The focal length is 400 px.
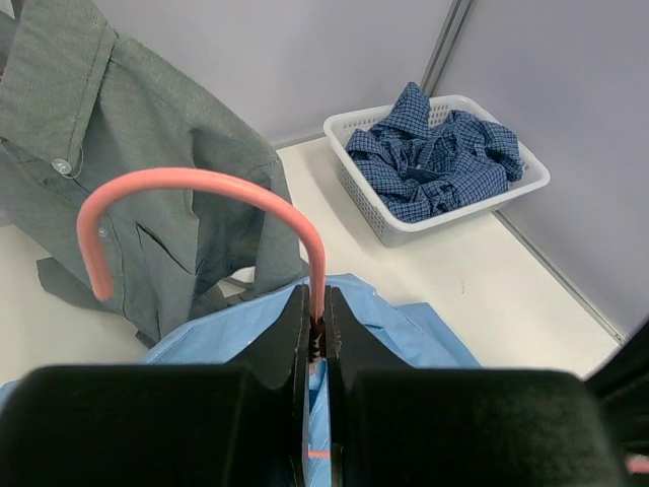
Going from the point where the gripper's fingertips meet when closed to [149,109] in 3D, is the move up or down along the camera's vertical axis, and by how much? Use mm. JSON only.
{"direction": "up", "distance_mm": 109}

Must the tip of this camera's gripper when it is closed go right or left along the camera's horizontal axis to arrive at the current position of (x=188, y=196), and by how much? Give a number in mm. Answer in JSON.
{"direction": "left", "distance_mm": 101}

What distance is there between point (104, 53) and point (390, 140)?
52.9cm

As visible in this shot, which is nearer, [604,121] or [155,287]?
[155,287]

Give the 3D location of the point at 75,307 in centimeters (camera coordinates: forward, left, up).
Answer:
(52.6, 33.7, -8.2)

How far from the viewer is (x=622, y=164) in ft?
2.010

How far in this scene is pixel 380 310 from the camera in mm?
476

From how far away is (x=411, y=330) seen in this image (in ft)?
1.631

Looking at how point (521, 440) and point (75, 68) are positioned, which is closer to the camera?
point (521, 440)

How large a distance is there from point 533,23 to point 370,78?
294 millimetres

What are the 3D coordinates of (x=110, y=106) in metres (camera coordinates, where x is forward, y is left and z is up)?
(0.252, 0.139, 0.091)

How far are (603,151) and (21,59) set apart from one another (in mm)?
743

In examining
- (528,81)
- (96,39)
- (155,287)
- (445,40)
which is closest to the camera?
(96,39)

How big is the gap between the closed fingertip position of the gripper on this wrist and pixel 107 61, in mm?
203

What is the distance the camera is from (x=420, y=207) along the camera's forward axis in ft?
1.984

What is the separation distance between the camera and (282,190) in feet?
0.886

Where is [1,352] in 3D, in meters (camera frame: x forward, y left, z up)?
(0.480, 0.399, -0.129)

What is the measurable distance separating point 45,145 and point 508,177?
0.683m

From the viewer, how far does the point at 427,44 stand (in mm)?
794

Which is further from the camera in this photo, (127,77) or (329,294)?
(127,77)

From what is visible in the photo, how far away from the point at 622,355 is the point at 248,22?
59.3cm

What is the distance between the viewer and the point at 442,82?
86.0 cm

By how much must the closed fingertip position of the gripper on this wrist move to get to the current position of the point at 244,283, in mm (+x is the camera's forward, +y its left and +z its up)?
(416, 114, -33)

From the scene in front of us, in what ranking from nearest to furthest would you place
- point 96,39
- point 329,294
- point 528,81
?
point 329,294 → point 96,39 → point 528,81

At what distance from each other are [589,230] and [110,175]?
2.437 ft

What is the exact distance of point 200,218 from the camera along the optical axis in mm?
311

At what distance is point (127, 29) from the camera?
0.486m
